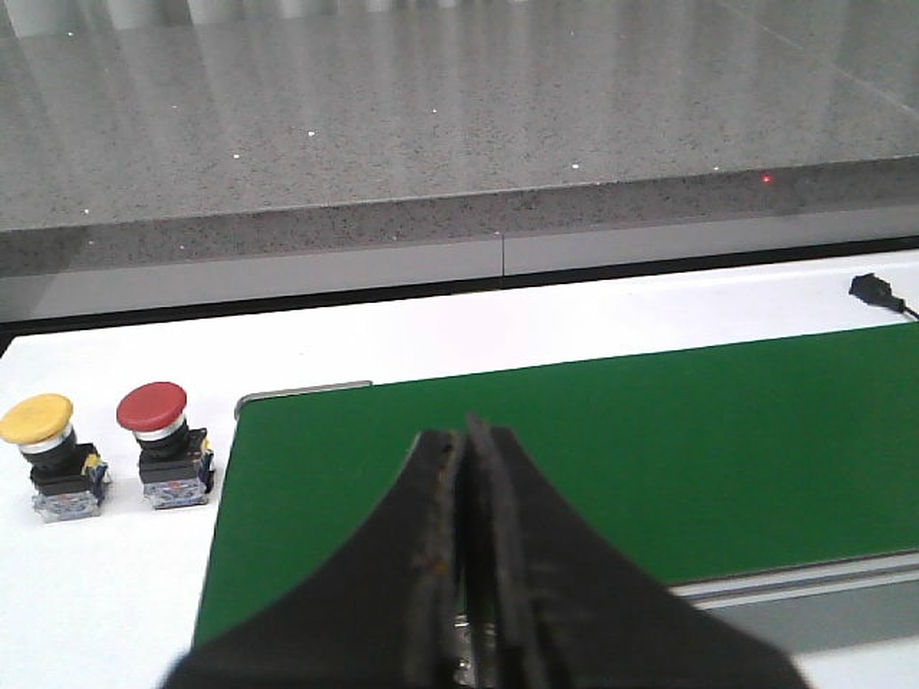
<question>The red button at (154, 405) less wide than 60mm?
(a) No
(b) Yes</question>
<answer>b</answer>
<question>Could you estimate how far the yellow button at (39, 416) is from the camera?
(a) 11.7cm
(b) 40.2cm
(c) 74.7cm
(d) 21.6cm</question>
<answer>b</answer>
